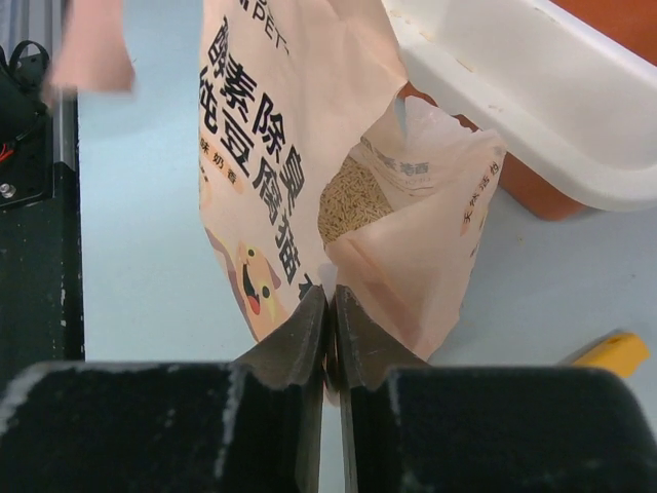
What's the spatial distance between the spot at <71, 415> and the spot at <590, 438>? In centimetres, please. 4.2
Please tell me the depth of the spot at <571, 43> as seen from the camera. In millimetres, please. 223
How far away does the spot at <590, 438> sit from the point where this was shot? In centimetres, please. 3.1
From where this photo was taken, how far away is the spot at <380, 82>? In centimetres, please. 12.5
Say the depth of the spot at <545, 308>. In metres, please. 0.328
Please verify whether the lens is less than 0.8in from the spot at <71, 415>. No
